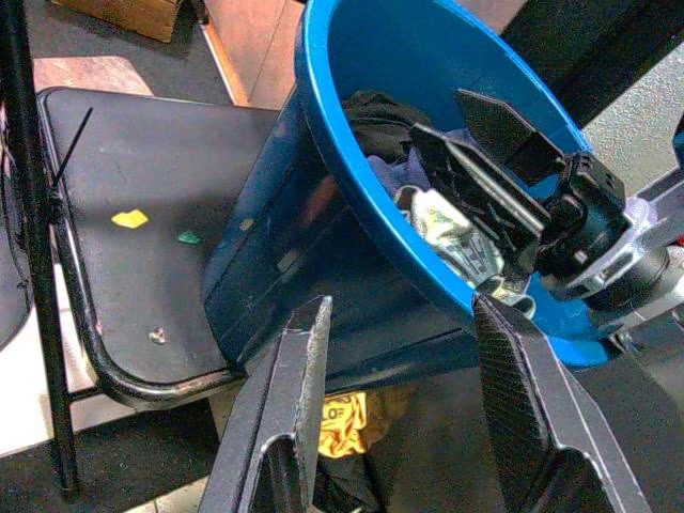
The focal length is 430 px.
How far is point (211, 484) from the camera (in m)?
0.06
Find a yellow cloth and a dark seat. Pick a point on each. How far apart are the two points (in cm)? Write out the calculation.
Yellow cloth: pixel (131, 219), depth ≈ 45.2 cm
Dark seat: pixel (169, 159), depth ≈ 52.1 cm
Difference in the image plane ≈ 8.0 cm
Depth difference = 52.1 − 45.2 = 6.9 cm
Distance = √(difference in the image plane² + depth difference²) = √(8.0² + 6.9²) = 10.6 cm
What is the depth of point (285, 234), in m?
0.29
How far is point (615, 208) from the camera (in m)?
0.21
